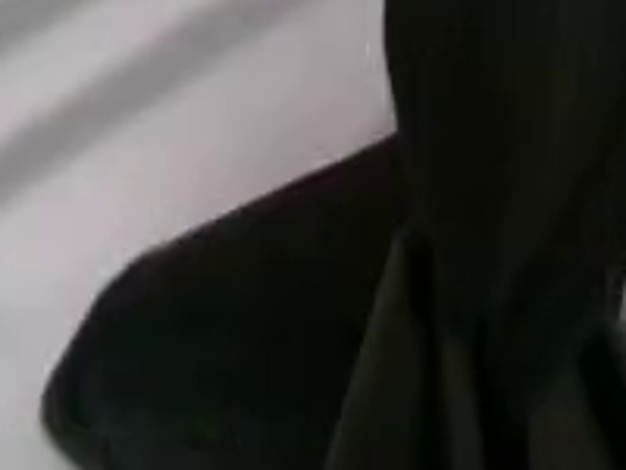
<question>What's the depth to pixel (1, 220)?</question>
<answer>106.7 centimetres</answer>
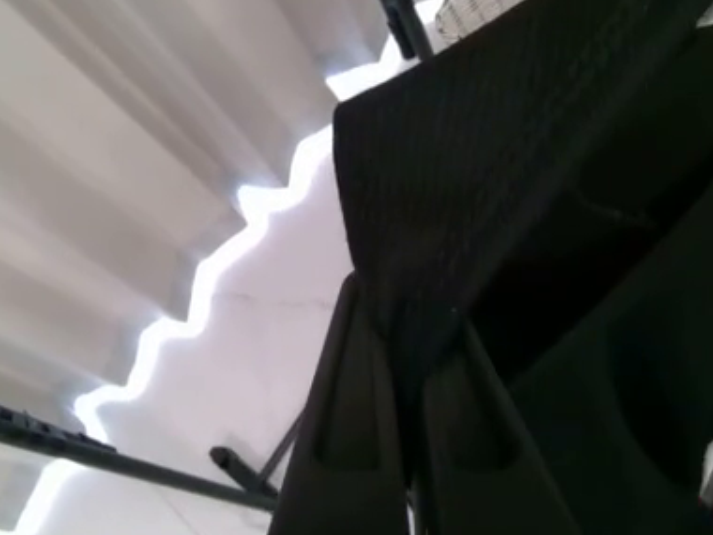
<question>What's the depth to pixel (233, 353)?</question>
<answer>133.4 centimetres</answer>
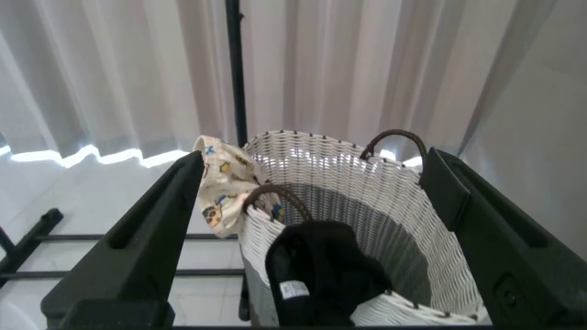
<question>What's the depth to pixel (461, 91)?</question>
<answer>111.7 centimetres</answer>
